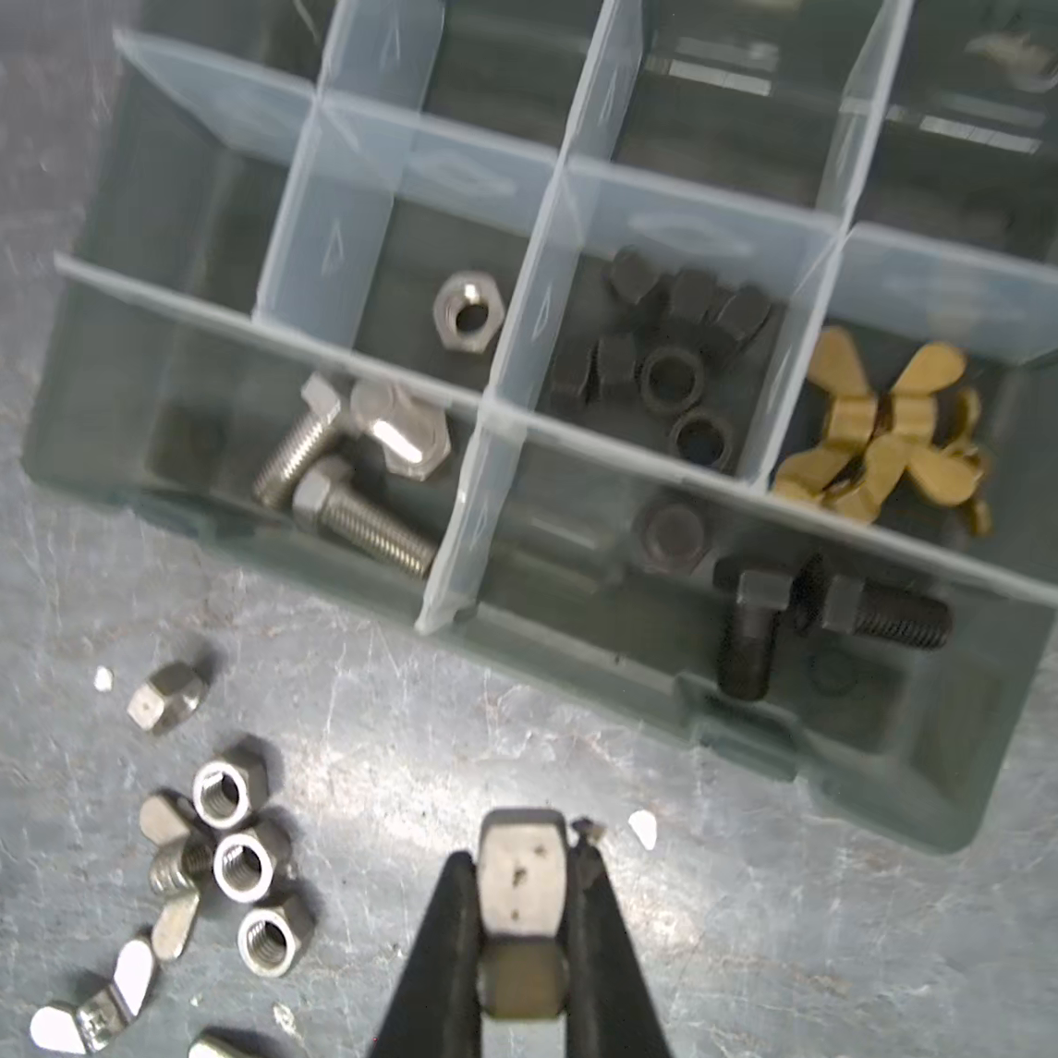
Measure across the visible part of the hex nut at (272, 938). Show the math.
Physical size ≈ 2.9 cm
Endpoints: (242, 959), (311, 913)
Size in the image = sqrt((311 - 242)^2 + (959 - 913)^2) = 83 px
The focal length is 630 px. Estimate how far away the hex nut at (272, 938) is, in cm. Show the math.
Depth = focal length * physical size / size in the image = 630 * 2.9 / 83 = 22.0 cm
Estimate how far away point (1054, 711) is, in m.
0.195
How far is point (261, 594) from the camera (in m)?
0.245
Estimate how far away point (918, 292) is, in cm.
16.9
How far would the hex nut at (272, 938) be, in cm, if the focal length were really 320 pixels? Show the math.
Depth = focal length * physical size / size in the image = 320 * 2.9 / 83 = 11.2 cm
